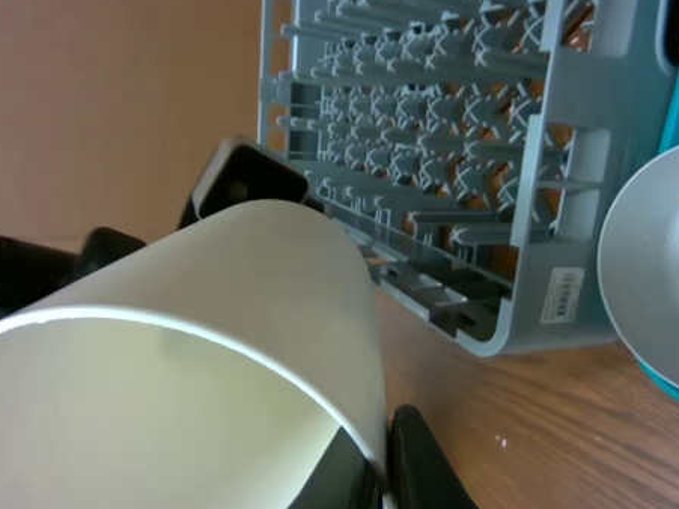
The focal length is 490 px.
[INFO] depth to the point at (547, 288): 25.3 centimetres
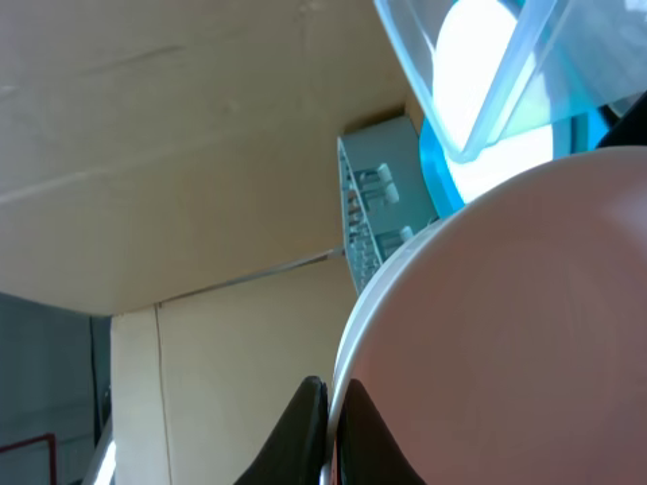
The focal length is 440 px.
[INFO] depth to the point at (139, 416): 114.6 centimetres
